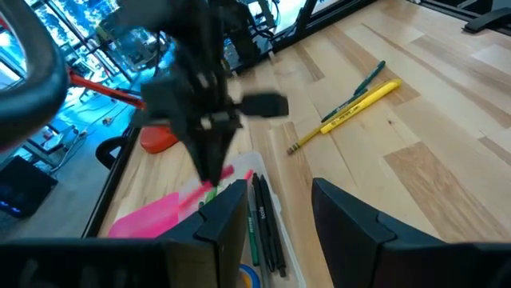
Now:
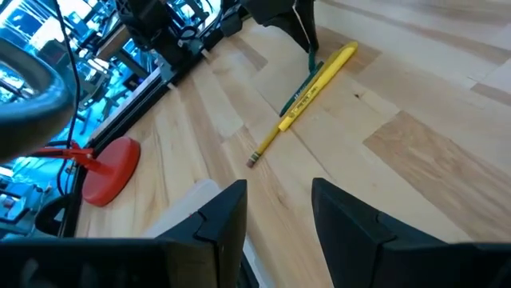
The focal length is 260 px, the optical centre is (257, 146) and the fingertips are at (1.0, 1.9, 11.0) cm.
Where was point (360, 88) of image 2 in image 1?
[394, 117]
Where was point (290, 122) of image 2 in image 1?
[331, 128]
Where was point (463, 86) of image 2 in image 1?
[473, 136]
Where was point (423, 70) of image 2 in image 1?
[448, 117]
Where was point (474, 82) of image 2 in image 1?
[482, 135]
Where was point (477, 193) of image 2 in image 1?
[455, 209]
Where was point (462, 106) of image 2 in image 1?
[467, 150]
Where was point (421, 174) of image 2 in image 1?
[420, 188]
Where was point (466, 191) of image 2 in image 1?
[448, 207]
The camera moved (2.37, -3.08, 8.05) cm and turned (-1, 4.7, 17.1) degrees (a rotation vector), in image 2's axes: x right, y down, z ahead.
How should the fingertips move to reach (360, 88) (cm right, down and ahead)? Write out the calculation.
Match in image 1: (394, 117)
Lens distortion: small
Corrected for the turn = (394, 117) rotated by (1, -4.7, -17.1) degrees = (354, 79)
Shift in y = 79 - 88 = -9 px, too small to triangulate
Depth by eye ≈ 27.9 cm
Right of the camera ≈ 11.2 cm
Down from the camera ≈ -6.3 cm
From the fingertips = (right, down, depth) - fingertips = (11.2, -6.3, 27.9) - (1.0, 1.9, 11.0) = (10.2, -8.2, 16.9) cm
Would the fingertips close on that exact spot? no
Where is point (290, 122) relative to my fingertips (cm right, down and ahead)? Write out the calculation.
Match in image 1: (331, 128)
Lens distortion: small
Corrected for the turn = (331, 128) rotated by (1, -4.7, -17.1) degrees = (300, 106)
Shift in y = 106 - 122 = -16 px
Pixels from centre = 106 - 146 = -40 px
Depth = (focal length · move down - pixels from centre · move ahead) / shift = (260 · (-3.08) - (-40) · 8.05) / (-16) = (-800.8 - (-322)) / (-16) = -478.8 / (-16) = 29.9 cm
Right of the camera = (x - centre x) · depth / focal length = (290 - 257) · 29.9 / 260 = 3.8 cm
Down from the camera = (y - centre y) · depth / focal length = (122 - 146) · 29.9 / 260 = -2.8 cm
From the fingertips = (right, down, depth) - fingertips = (3.8, -2.8, 29.9) - (1.0, 1.9, 11.0) = (2.8, -4.7, 18.9) cm
Would the fingertips close on that exact spot? no
